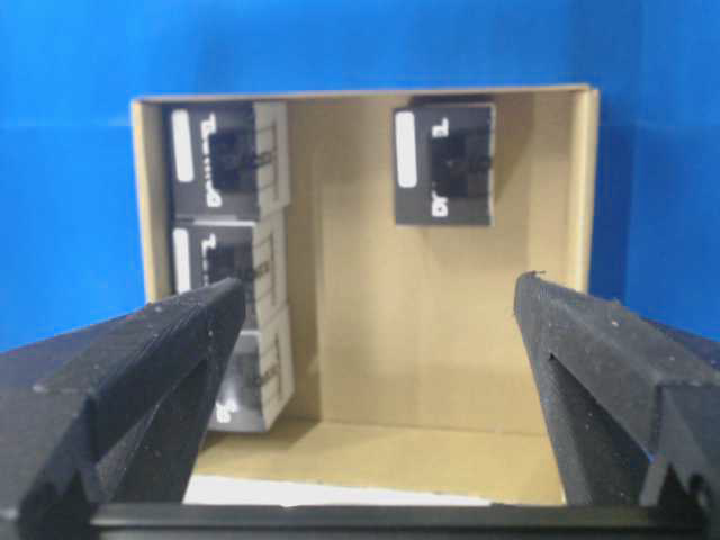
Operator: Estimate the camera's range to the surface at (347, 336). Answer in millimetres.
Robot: The depth is 444 millimetres.
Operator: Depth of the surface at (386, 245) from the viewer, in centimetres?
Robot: 42.4 centimetres from the camera.
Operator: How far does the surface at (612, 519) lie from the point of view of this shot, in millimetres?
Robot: Looks like 75 millimetres.
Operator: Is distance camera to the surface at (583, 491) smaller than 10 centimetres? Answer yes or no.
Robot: No
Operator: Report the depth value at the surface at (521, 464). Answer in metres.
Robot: Depth: 0.415 metres.
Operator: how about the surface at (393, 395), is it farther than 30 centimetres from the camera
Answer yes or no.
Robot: Yes
